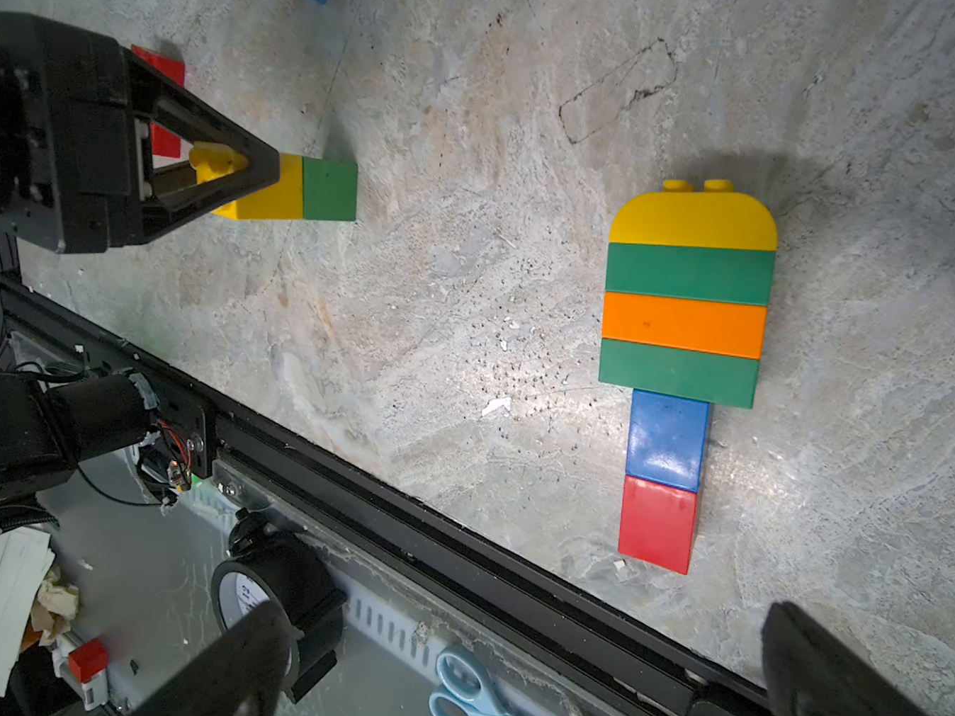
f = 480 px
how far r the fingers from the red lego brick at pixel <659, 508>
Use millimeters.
134
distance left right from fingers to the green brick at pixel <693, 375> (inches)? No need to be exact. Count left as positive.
-3
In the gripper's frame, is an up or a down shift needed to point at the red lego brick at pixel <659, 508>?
down
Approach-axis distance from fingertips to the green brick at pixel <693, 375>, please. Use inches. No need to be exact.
4
